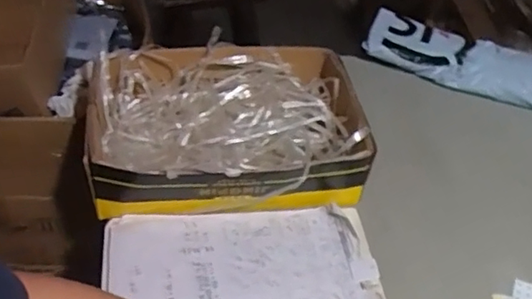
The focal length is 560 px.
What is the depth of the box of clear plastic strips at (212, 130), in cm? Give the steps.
Edge pixels: (86, 149), (372, 133)
True size ~ 38.7 cm
Apparent size = sqrt((372 - 86)**2 + (149 - 133)**2) = 286 px
Distance = focal length * true size / apparent size = 560 * 38.7 / 286 = 75.8 cm
